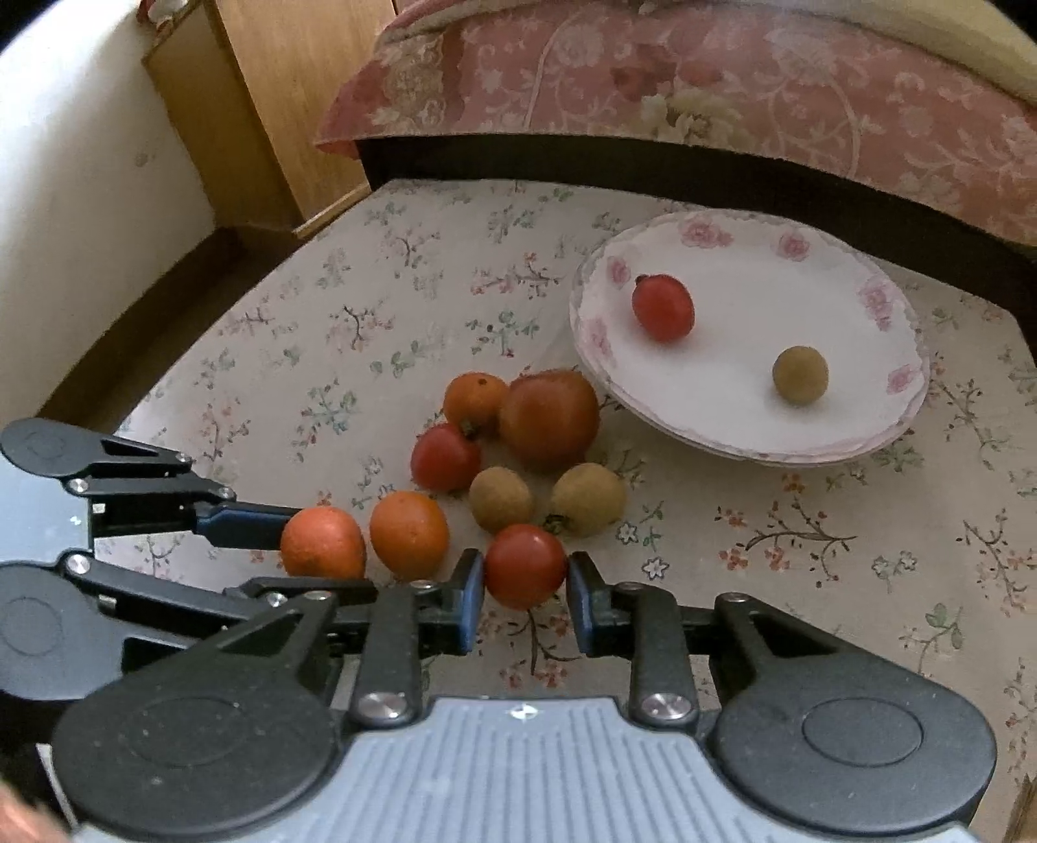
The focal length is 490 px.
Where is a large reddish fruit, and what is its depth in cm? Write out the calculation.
Pixel: (549, 411)
Opposite edges: (545, 371), (553, 470)
Size in pixels = √((553 - 545)² + (470 - 371)²) = 99 px
Physical size ≈ 4.0 cm
Distance = focal length × physical size / size in pixels = 490 × 4.0 / 99 = 19.8 cm
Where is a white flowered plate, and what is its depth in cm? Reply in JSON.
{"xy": [769, 285], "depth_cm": 24.3}
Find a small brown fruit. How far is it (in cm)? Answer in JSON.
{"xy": [801, 370], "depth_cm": 18.6}
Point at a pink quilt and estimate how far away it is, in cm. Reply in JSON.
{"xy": [848, 100], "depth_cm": 19.1}
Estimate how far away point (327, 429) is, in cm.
25.2
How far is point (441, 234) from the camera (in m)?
0.350
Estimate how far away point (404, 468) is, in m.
0.228
